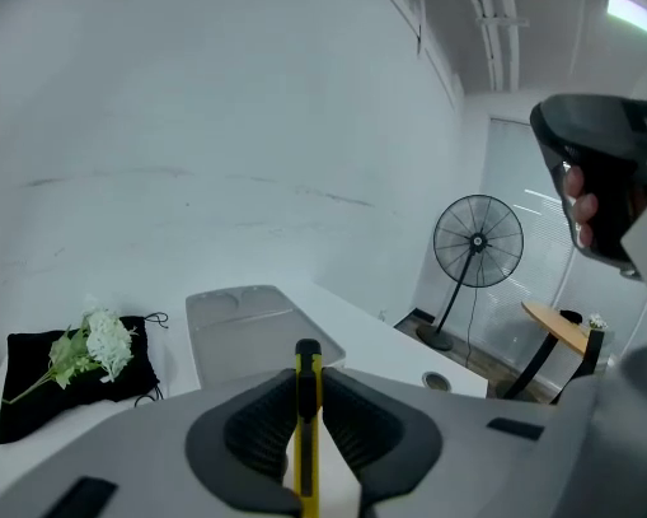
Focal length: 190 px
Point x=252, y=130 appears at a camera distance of 38.2 cm.
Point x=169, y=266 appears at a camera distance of 33.7 cm.
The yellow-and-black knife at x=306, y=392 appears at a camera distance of 8.8 cm.
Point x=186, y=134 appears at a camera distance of 28.9 cm.
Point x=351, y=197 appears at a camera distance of 70.6 cm.
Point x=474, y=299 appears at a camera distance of 170.3 cm.
